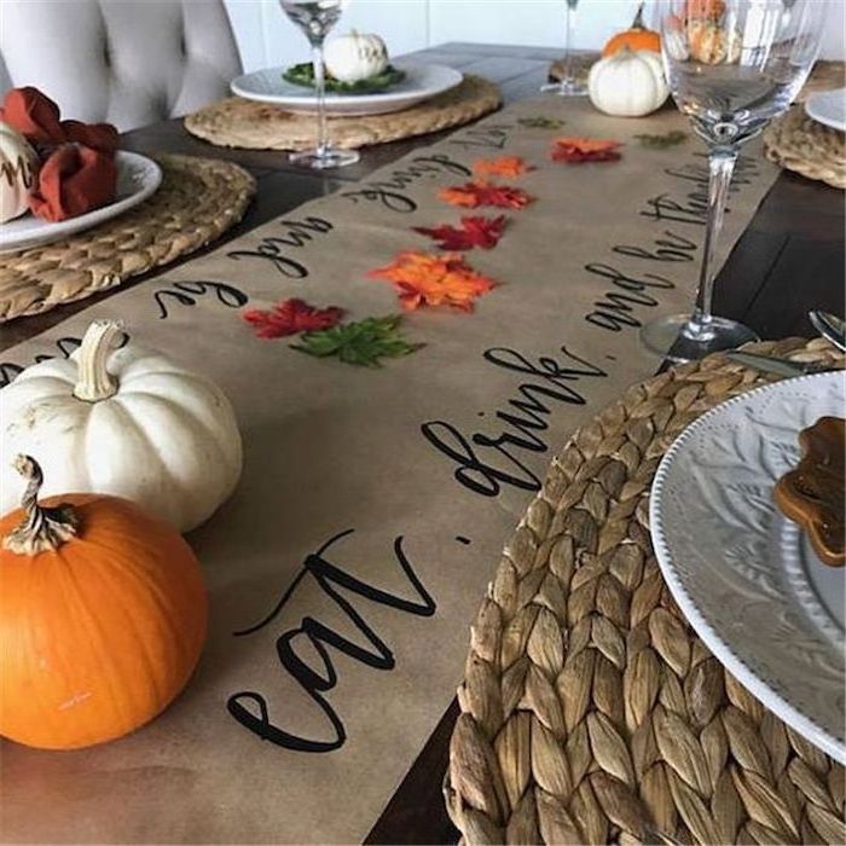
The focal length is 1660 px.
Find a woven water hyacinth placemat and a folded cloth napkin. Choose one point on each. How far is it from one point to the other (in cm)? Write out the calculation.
Woven water hyacinth placemat: at (342, 131), depth ≈ 189.6 cm
Folded cloth napkin: at (74, 183), depth ≈ 151.6 cm
Gap across the image ≈ 25.4 cm
Depth gap = 189.6 - 151.6 = 38.0 cm
Total distance = sqrt(gap across the image^2 + depth gap^2) = sqrt(25.4^2 + 38.0^2) = 45.7 cm
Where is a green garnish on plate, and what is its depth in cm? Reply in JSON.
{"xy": [345, 87], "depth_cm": 196.8}
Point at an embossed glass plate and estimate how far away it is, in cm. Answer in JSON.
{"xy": [351, 103], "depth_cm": 192.1}
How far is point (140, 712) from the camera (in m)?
1.06
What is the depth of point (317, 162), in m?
1.81
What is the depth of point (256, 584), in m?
1.16
